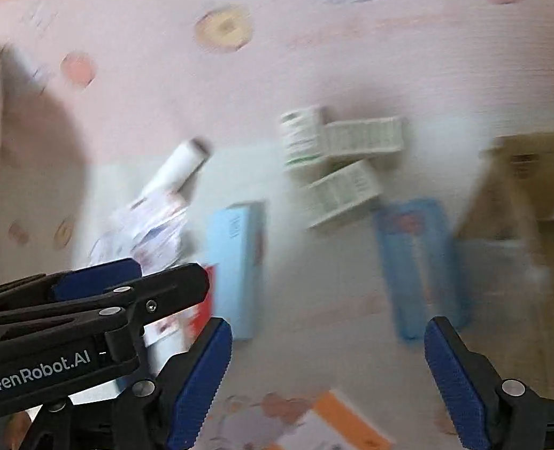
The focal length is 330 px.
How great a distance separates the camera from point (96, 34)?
1.170 ft

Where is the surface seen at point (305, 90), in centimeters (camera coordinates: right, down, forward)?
(3.3, -17.5, 40.5)

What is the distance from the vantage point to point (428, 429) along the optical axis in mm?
271

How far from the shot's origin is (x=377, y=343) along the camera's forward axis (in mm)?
323

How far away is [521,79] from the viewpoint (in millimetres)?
322

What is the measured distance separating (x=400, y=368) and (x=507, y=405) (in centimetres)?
28.0

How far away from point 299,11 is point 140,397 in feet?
1.27

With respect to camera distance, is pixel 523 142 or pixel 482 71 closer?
pixel 523 142

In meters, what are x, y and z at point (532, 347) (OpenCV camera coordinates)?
(0.152, 0.075, 0.144)

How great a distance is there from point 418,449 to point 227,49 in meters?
0.52

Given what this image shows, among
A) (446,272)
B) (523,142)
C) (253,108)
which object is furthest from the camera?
(253,108)

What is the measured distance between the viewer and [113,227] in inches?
19.58

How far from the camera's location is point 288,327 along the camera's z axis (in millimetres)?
360

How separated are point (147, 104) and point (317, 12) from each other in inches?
11.02

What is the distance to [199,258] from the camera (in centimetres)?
42.6

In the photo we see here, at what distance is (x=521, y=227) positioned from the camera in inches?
6.04

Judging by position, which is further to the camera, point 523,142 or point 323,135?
point 323,135

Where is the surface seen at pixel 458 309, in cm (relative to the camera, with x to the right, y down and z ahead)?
(19.1, 9.1, 30.5)

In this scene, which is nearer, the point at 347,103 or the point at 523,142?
the point at 523,142

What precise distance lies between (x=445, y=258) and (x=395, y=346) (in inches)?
4.37

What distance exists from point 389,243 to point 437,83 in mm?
219

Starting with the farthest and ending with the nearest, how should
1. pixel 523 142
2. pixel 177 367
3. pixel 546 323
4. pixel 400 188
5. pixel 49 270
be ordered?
pixel 49 270 → pixel 400 188 → pixel 523 142 → pixel 546 323 → pixel 177 367

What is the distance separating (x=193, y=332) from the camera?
14.69 inches
